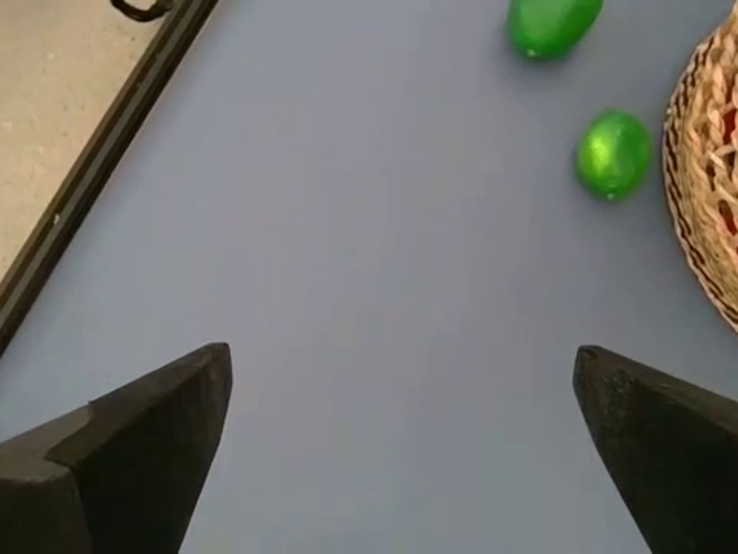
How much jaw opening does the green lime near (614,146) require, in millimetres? approx. 51 mm
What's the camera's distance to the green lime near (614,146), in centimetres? approx. 36.4 cm
